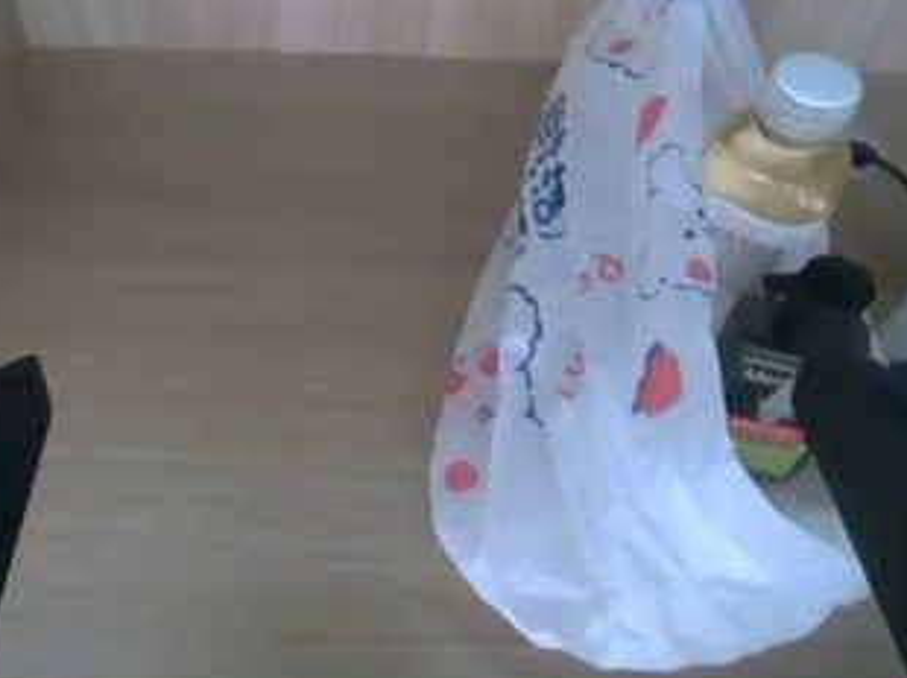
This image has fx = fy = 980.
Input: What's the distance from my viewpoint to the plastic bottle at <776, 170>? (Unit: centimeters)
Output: 42.4
